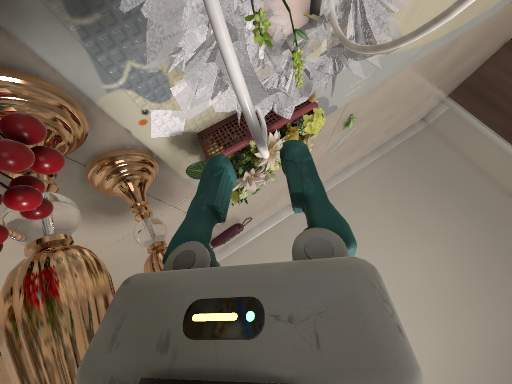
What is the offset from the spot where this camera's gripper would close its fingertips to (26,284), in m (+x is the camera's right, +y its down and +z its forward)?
(-0.183, 0.092, 0.029)

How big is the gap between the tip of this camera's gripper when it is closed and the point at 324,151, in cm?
114.1

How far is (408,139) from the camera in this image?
2.185 m

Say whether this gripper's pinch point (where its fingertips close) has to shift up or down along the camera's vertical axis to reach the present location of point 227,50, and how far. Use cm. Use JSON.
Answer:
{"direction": "up", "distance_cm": 4.8}

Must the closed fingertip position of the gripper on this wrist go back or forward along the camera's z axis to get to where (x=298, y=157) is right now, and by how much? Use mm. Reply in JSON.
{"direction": "back", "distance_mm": 21}

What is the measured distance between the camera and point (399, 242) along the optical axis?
1.864m

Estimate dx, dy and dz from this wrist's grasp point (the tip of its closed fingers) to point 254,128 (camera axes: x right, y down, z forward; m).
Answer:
(-0.002, -0.019, -0.008)

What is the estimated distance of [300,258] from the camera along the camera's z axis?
0.063m

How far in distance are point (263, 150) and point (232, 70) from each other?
0.054 m

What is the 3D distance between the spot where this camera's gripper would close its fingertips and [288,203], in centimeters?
190.0

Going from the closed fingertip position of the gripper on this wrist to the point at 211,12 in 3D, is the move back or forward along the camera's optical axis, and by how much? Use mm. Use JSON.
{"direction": "back", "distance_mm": 39}

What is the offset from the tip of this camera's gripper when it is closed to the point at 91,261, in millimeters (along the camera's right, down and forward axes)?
(-163, 87, 66)

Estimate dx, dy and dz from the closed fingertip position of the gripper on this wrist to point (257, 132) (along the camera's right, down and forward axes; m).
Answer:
(0.000, -0.018, -0.006)

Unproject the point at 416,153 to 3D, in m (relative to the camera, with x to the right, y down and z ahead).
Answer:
(1.798, -0.431, 2.125)

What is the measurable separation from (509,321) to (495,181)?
1288 mm

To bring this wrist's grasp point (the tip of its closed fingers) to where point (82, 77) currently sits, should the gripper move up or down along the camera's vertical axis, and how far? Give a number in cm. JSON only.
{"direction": "up", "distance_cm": 13.2}

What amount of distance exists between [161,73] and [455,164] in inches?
114.02

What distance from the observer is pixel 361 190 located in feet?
6.734

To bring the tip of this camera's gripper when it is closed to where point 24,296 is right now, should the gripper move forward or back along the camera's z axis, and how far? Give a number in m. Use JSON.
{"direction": "forward", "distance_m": 0.025}

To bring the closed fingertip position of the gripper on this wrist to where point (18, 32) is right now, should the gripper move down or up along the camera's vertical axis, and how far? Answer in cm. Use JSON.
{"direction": "up", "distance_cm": 14.5}
